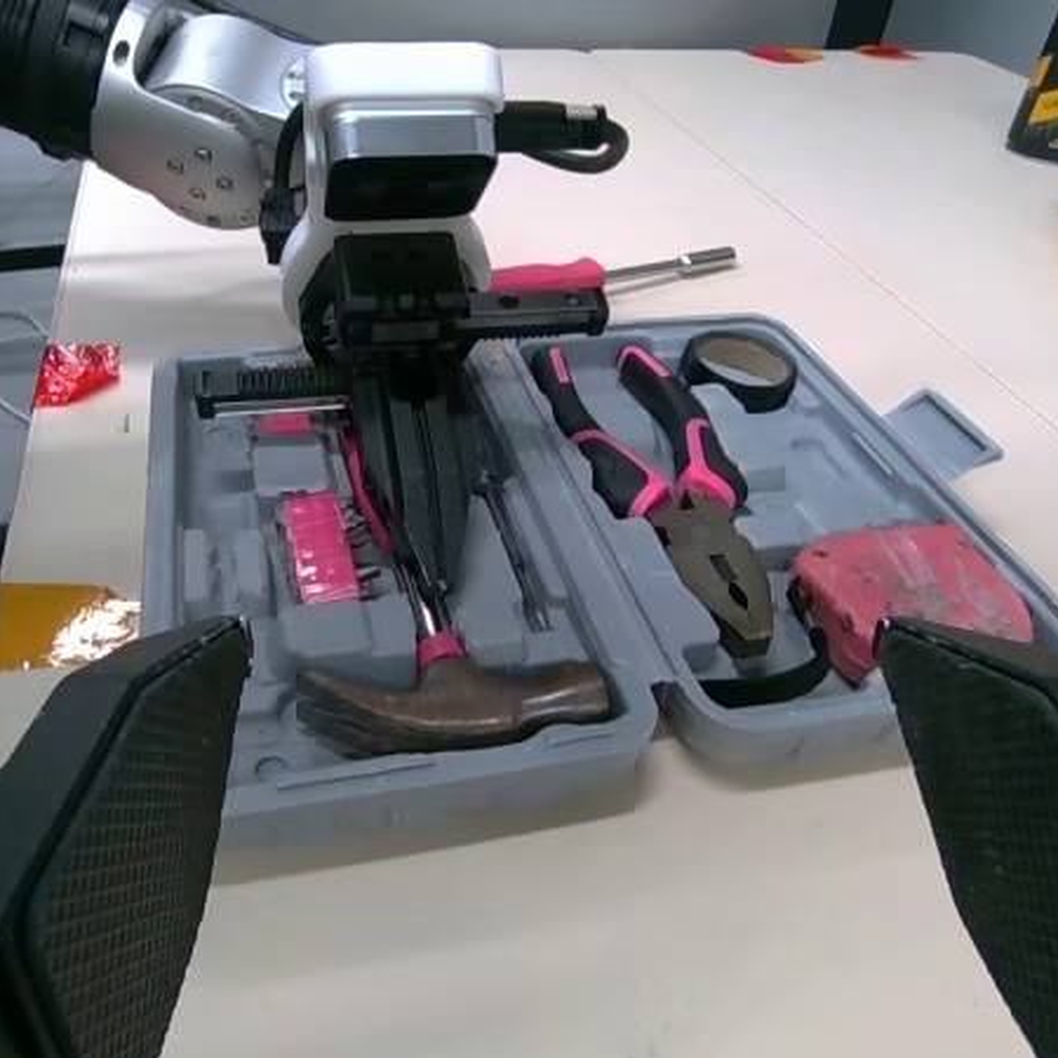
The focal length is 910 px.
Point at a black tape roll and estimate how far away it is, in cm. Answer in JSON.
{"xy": [758, 375], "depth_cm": 35.1}
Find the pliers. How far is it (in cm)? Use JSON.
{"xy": [690, 511], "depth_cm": 28.4}
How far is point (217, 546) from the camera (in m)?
0.27
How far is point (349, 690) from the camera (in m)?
0.22
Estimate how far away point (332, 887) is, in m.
0.20
